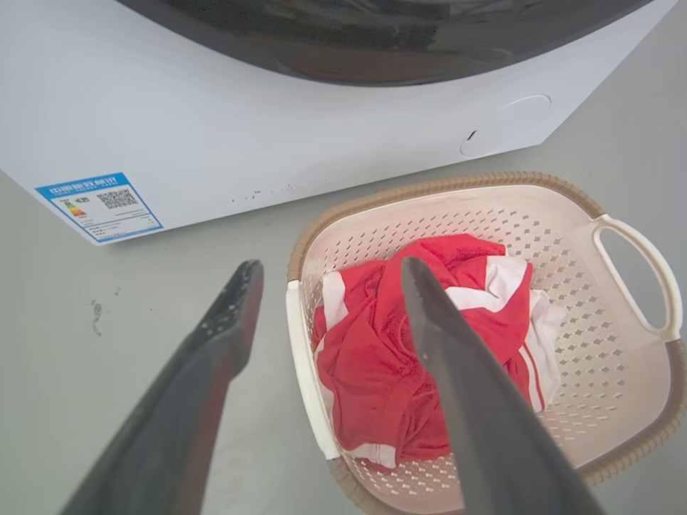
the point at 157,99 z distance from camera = 0.24m.
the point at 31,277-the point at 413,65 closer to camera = The point at 413,65.
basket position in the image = 599,343
